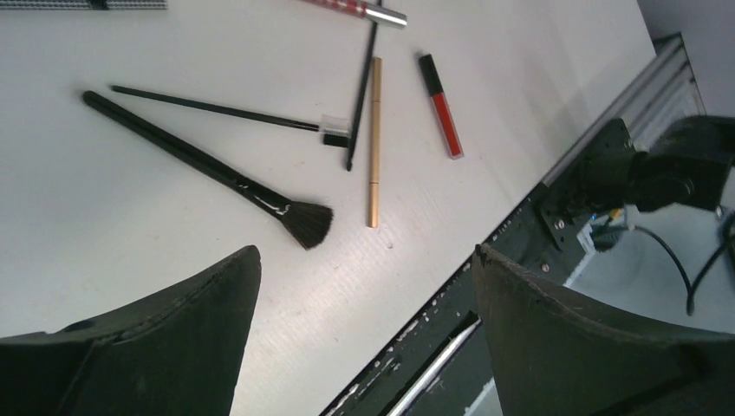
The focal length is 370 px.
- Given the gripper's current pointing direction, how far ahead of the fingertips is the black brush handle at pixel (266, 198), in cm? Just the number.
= 11.0
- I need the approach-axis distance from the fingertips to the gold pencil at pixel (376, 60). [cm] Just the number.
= 23.5
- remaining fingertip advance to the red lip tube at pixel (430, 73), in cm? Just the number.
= 24.5
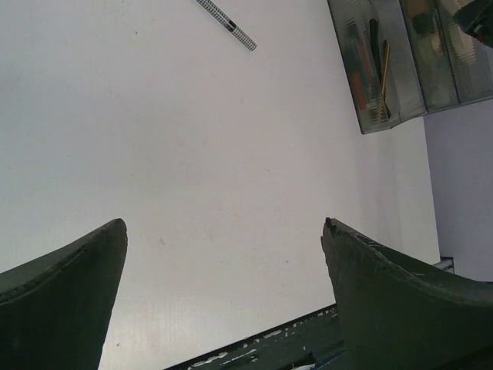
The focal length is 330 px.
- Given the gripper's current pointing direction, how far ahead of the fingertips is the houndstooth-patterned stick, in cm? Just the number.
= 29.6
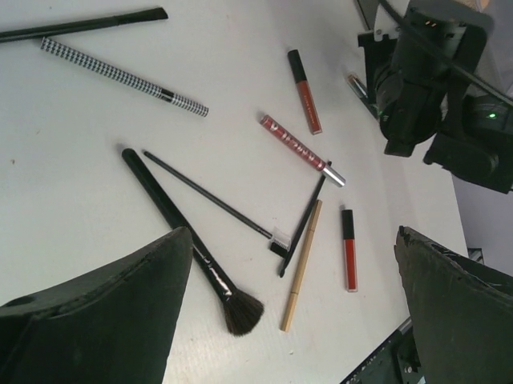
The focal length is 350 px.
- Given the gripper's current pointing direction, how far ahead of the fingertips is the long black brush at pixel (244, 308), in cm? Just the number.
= 3.7
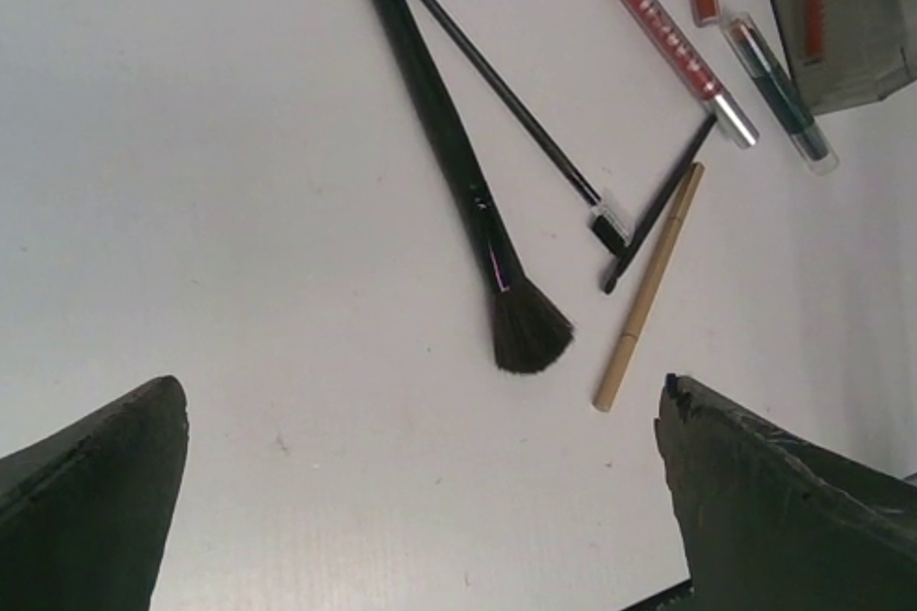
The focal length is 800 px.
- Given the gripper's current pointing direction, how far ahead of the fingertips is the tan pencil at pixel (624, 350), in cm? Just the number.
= 14.6
